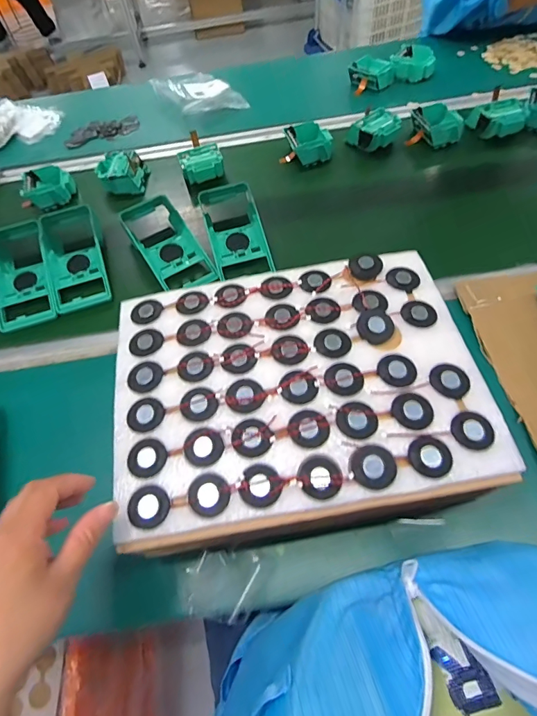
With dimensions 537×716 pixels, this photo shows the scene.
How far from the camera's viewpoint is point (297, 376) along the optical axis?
361mm

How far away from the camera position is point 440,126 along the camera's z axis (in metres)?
0.706

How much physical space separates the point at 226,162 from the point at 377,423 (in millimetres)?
585

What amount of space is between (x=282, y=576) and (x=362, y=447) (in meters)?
0.162

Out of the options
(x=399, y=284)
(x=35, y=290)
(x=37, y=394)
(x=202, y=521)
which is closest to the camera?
(x=202, y=521)

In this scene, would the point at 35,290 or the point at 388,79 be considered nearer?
the point at 35,290

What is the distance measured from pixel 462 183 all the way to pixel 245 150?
15.43 inches

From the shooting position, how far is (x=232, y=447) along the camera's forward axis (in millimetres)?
334

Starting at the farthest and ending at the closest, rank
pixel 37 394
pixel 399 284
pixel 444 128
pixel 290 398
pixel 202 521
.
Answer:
pixel 444 128 → pixel 37 394 → pixel 399 284 → pixel 290 398 → pixel 202 521

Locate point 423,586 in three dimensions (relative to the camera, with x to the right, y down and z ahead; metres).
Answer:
(0.099, 0.146, 0.259)

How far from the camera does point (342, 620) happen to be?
0.259m

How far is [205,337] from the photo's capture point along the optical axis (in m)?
0.391

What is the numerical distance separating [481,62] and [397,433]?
0.991 metres

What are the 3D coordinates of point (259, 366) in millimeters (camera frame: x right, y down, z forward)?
(-9, 8, 369)

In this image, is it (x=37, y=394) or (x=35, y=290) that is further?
(x=35, y=290)

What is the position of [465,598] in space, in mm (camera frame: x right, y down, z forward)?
(118, 144, 243)

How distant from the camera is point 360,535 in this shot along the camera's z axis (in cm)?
39.5

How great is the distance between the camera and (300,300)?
0.405 m

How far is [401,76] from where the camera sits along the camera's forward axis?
2.829ft

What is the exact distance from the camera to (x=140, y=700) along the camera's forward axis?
2.647 ft

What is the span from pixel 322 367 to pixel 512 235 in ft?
1.786

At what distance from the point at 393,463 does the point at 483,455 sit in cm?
7.4

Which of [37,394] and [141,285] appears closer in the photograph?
[37,394]
